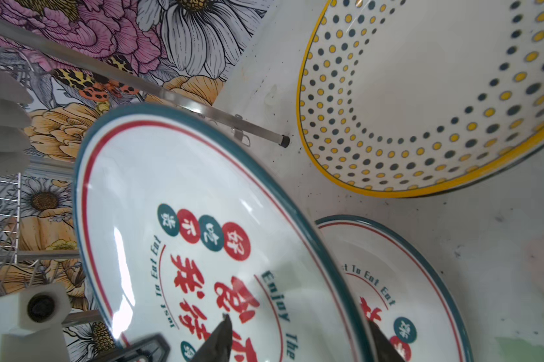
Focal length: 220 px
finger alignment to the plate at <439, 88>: 11.1 centimetres right, then 8.7 centimetres up
